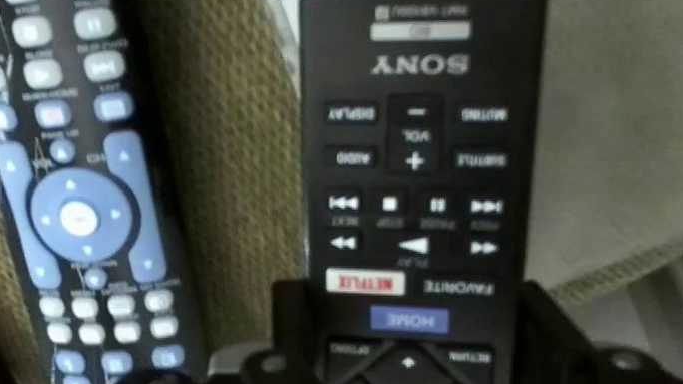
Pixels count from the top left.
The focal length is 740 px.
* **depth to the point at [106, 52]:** 16.3 cm
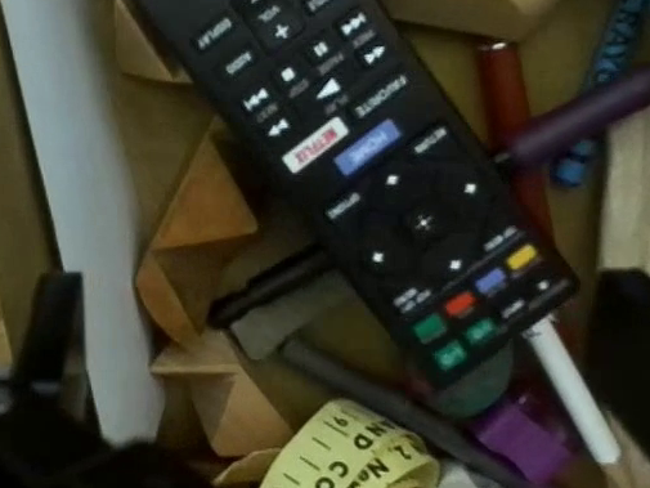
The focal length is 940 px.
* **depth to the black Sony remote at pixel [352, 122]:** 21.6 cm
